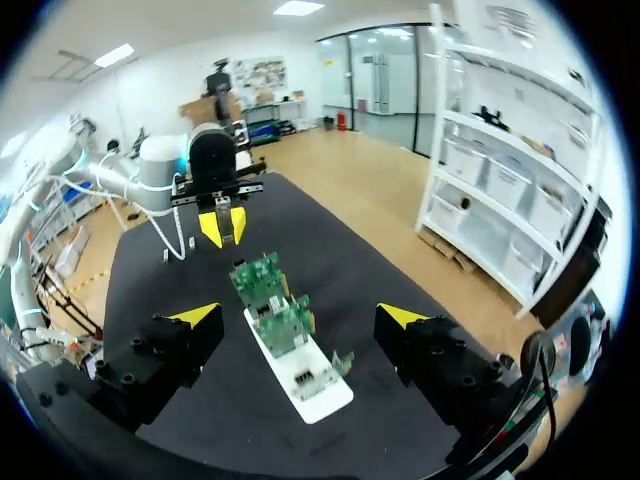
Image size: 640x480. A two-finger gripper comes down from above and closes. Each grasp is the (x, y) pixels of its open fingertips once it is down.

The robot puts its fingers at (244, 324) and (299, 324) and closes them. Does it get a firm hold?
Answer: No

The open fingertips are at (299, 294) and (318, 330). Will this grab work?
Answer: Yes

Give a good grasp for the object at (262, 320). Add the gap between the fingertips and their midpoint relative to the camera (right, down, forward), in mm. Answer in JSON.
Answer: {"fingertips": [[248, 337], [315, 302]], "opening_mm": 84, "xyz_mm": [-25, 96, 217]}

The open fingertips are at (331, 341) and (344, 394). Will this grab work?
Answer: Yes

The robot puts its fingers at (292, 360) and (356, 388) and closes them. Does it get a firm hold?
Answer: Yes

